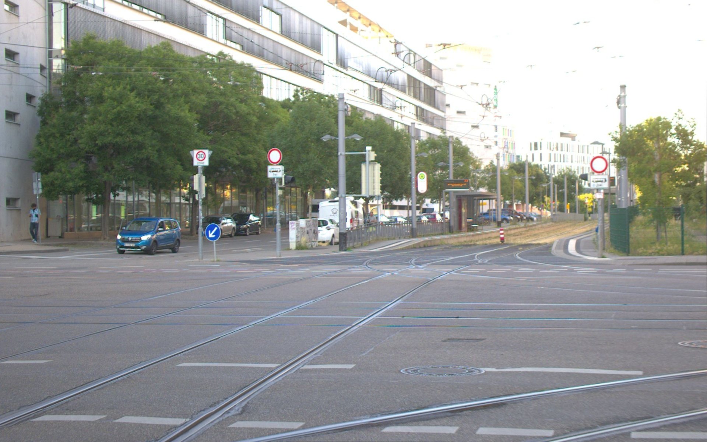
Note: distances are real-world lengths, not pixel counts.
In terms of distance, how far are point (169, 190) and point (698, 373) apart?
59.8 metres

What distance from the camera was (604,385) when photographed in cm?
1160

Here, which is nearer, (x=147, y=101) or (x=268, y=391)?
(x=268, y=391)

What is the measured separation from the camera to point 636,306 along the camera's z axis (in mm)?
22053

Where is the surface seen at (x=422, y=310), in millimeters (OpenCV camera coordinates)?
(1212, 1583, 21475)

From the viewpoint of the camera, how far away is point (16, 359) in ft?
45.8

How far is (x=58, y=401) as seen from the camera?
1079cm

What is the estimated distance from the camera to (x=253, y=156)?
77.7 meters

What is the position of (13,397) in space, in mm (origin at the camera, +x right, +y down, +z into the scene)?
(-2925, 1551, 10913)

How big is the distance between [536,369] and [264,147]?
65294 mm

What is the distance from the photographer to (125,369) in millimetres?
12897

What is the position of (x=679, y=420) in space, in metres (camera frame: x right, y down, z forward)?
(2.49, 1.54, 9.57)

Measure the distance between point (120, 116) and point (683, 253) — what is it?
2955 centimetres

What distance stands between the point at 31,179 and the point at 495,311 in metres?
47.5

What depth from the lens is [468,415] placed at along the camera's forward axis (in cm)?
986

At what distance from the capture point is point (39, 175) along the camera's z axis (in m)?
65.9

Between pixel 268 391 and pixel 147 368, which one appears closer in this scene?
pixel 268 391

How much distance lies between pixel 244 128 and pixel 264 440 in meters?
69.6

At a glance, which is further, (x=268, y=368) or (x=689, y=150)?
(x=689, y=150)

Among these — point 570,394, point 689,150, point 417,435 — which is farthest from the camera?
point 689,150

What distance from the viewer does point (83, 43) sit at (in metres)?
72.1

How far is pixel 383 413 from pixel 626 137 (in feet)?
125

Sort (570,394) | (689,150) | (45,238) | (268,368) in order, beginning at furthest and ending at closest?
1. (45,238)
2. (689,150)
3. (268,368)
4. (570,394)
